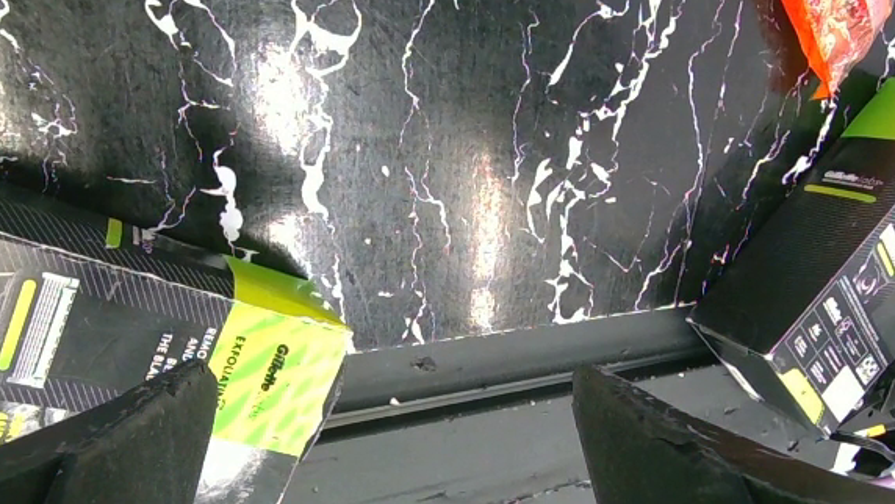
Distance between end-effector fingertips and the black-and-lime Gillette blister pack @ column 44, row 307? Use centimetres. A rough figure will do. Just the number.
10
